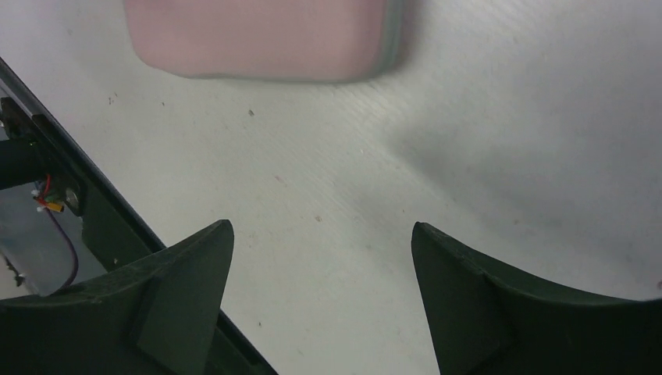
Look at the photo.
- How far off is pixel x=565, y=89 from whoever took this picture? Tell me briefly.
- Relative to the camera, pixel x=565, y=89 sits at a depth of 6.0 in.
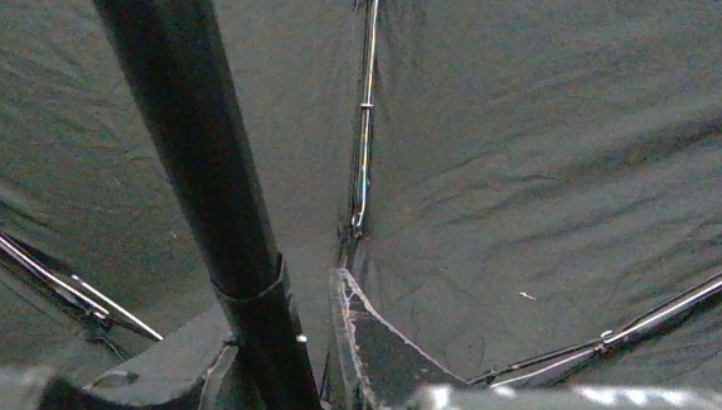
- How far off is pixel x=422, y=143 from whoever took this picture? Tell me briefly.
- Relative to the camera, pixel x=422, y=143 sits at a depth of 14.7 in.
